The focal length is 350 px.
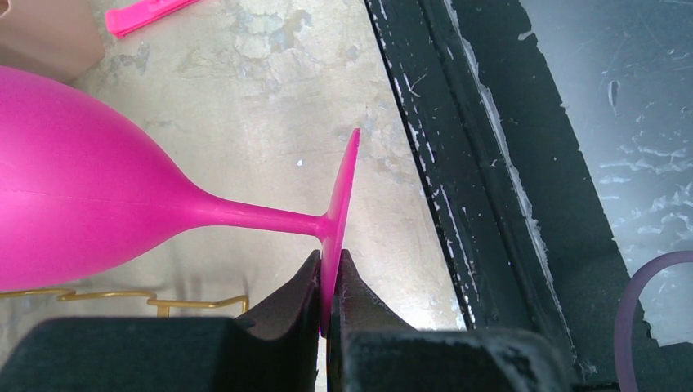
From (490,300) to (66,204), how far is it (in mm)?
255

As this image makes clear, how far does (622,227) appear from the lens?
237 millimetres

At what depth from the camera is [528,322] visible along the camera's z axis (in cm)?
25.0

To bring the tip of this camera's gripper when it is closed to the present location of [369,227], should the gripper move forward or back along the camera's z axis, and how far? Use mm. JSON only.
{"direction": "forward", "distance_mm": 145}

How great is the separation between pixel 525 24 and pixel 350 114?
5.98 inches

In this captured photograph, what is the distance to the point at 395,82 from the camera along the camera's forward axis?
296 mm

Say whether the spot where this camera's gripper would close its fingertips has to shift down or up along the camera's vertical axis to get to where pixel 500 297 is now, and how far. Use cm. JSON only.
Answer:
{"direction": "down", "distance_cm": 4.7}

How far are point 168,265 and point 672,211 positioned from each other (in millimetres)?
414

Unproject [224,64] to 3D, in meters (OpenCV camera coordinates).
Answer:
(-0.127, -0.135, 0.348)

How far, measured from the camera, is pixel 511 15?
26.8cm

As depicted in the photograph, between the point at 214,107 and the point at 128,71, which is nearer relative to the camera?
the point at 214,107

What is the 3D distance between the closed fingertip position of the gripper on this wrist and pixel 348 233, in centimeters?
14.9

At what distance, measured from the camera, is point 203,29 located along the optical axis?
1.178 feet

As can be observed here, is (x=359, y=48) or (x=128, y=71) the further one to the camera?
(x=128, y=71)

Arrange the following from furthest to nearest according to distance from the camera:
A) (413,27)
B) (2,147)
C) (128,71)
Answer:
(128,71), (413,27), (2,147)

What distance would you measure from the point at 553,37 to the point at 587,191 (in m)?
0.117

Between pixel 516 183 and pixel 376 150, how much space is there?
11.2cm

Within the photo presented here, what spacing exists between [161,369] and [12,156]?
10.1 centimetres

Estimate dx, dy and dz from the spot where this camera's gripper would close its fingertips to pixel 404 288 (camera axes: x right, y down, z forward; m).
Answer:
(0.050, 0.046, 0.132)

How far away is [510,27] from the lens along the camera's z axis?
0.268 m

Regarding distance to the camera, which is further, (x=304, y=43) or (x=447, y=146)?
(x=304, y=43)

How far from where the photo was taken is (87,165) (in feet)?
0.341

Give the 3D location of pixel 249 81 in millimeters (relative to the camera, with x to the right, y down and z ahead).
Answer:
(-99, -114, 338)

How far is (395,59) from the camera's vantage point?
0.297 meters

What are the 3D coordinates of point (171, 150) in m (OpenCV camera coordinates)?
(-0.184, -0.050, 0.357)

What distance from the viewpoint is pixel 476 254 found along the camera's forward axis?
26.5 cm

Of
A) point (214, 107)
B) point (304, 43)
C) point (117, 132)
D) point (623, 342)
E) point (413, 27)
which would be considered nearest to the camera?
point (117, 132)
